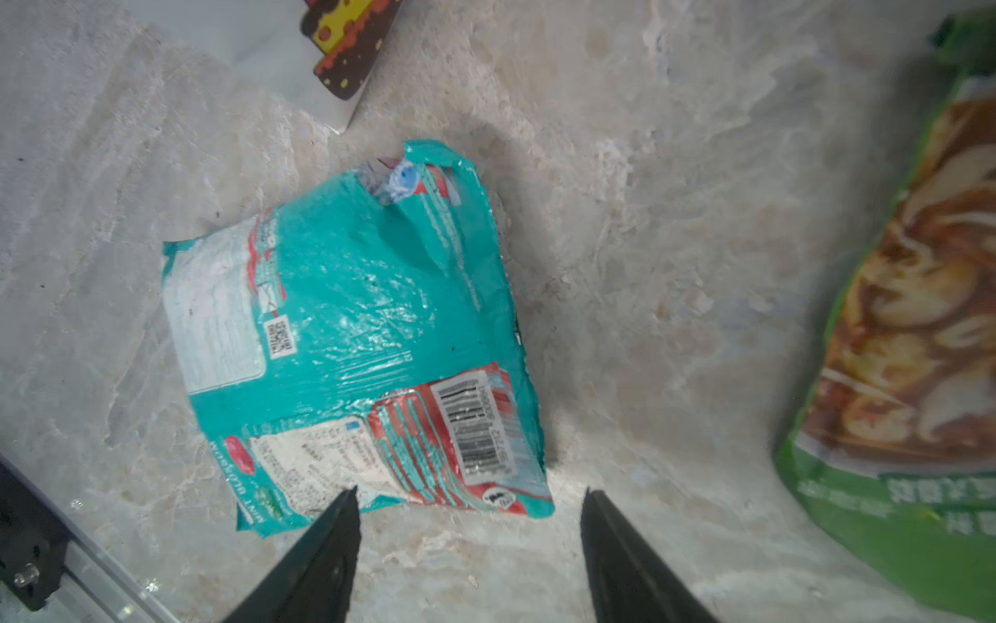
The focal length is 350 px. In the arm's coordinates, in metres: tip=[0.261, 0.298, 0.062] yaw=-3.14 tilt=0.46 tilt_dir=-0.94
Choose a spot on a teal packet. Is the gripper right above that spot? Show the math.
Teal packet: pixel (356, 323)
Where the gripper would land: (484, 473)
Error right in the image: about -0.037 m
Error up in the image: about 0.046 m
Image right, in the arm's axes = (cos(yaw), sin(yaw)) = (cos(-3.14), sin(-3.14)) = (-1.000, -0.002)
Image up, in the arm's axes = (-sin(yaw), cos(yaw)) = (0.002, -1.000)
Move = error right * image right + error up * image up = -0.037 * (-1.000, -0.002) + 0.046 * (0.002, -1.000) = (0.037, -0.046) m
New position = tip + move = (0.261, 0.298) + (0.037, -0.046) = (0.298, 0.252) m
Distance to move = sqrt(0.037^2 + (-0.046)^2) = 0.059 m
Lined up (within 0.02 m)? 0.059 >= 0.02, so no
